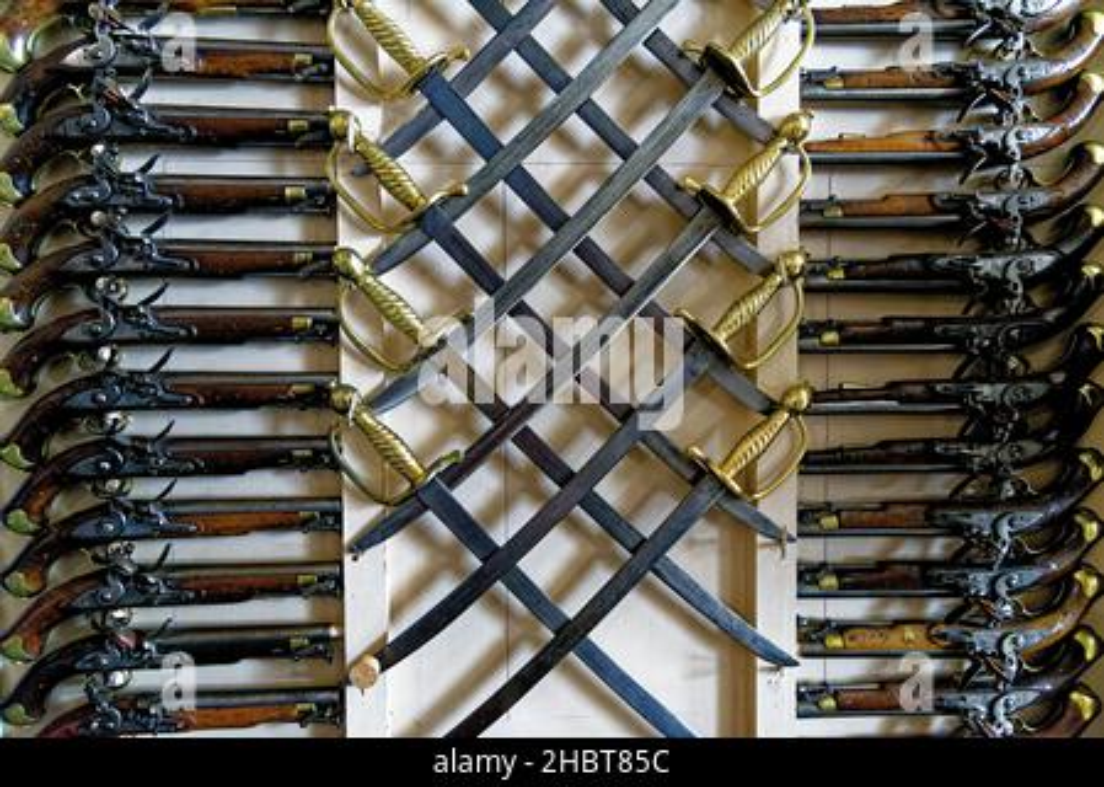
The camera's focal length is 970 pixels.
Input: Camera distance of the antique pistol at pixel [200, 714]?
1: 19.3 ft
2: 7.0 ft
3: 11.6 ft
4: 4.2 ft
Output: 4
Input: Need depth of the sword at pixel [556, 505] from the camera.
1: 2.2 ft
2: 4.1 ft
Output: 2
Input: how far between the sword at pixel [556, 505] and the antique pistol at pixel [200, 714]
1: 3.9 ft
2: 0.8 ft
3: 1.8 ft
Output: 3
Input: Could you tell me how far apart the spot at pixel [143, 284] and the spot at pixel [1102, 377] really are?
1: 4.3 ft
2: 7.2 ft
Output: 1
